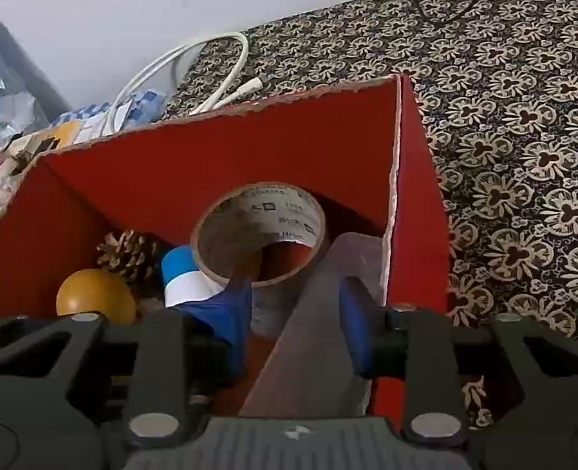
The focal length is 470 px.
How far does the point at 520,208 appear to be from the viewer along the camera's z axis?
0.290 meters

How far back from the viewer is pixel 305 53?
529 mm

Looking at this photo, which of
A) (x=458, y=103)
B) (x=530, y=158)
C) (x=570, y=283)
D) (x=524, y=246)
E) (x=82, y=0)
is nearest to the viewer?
(x=570, y=283)

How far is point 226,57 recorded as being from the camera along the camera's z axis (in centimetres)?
60.7

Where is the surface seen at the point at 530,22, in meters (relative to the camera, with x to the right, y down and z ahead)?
(0.241, -0.204, 0.399)

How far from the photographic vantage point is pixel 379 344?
94 millimetres

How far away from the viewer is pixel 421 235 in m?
0.198

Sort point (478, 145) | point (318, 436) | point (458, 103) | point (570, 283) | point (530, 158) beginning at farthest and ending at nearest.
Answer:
point (458, 103) → point (478, 145) → point (530, 158) → point (570, 283) → point (318, 436)

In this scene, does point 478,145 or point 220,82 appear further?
point 220,82

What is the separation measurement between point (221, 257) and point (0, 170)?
0.431 metres

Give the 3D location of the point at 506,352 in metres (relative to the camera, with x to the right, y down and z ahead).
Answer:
(0.037, 0.021, 0.076)

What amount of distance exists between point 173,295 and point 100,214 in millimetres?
104

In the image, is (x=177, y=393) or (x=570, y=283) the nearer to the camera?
(x=177, y=393)

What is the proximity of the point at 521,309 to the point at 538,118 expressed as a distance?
0.163 m

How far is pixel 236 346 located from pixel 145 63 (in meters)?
0.735

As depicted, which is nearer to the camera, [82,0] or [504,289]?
[504,289]

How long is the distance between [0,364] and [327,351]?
173mm

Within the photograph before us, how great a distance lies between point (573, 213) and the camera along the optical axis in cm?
27.0

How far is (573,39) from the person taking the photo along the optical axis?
359mm

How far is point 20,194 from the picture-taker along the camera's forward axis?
322 millimetres

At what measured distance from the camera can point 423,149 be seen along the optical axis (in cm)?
23.6

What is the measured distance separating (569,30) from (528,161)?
0.587 feet

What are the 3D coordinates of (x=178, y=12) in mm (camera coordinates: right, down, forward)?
(-166, -324, 643)
